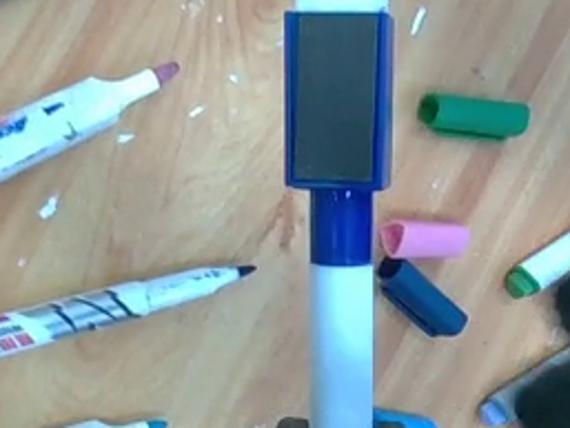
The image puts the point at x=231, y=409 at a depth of 27 cm.
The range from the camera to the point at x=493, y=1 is 29 cm.
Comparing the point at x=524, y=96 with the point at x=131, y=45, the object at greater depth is the point at x=524, y=96.
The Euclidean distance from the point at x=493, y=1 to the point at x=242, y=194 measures 11 cm.
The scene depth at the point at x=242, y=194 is 26 cm.
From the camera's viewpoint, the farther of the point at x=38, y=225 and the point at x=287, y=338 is the point at x=287, y=338.
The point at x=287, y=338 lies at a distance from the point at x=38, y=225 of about 9 cm.
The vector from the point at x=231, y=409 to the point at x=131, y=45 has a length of 11 cm.
